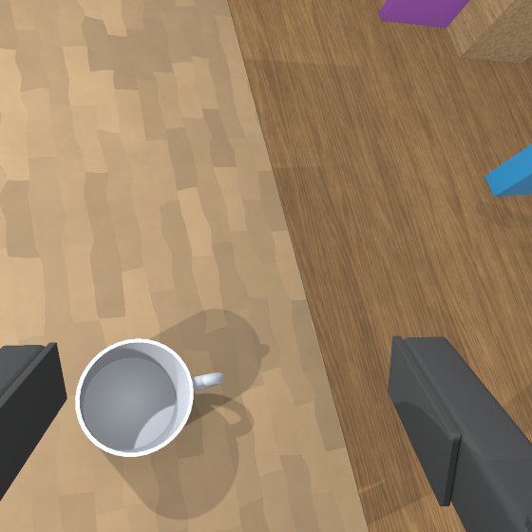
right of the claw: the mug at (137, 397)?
No

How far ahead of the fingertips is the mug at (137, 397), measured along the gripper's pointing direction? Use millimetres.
257 millimetres

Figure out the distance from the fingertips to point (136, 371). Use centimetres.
34.2 centimetres

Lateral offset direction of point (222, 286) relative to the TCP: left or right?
Left

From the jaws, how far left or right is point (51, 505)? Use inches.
Left: 6.7 inches

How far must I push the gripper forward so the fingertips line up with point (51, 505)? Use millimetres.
187 millimetres

